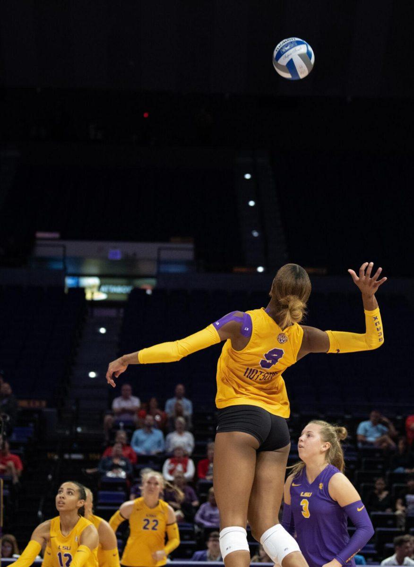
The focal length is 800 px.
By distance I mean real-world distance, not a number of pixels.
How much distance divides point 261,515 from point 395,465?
858 centimetres

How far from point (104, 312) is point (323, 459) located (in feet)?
53.5

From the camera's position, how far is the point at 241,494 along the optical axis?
419 centimetres

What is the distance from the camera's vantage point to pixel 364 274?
4.52 meters

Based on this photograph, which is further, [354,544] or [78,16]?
[78,16]

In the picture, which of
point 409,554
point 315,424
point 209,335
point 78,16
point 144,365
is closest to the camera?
point 209,335

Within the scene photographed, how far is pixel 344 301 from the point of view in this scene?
1920 cm

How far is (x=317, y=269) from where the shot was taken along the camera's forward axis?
2170 cm

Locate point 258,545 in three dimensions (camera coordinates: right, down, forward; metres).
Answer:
(0.64, 3.25, 9.88)

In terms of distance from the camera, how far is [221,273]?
21438 mm

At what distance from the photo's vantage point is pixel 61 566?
652cm

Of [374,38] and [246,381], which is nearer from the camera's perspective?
[246,381]

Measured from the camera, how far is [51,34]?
21000 millimetres

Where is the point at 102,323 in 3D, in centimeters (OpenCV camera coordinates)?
(-268, 102, 2039)

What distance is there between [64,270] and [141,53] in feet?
20.4

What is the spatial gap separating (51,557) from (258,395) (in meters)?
3.11

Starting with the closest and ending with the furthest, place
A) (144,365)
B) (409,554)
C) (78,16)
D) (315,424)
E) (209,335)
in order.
(209,335) < (315,424) < (409,554) < (144,365) < (78,16)

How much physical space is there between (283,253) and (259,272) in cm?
187

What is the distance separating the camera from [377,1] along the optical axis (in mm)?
19812

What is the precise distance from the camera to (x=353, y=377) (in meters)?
16.3

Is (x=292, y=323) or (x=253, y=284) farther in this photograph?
(x=253, y=284)

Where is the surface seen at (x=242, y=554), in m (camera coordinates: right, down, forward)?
(0.18, 1.40, 4.11)

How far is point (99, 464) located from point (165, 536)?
2.53 meters
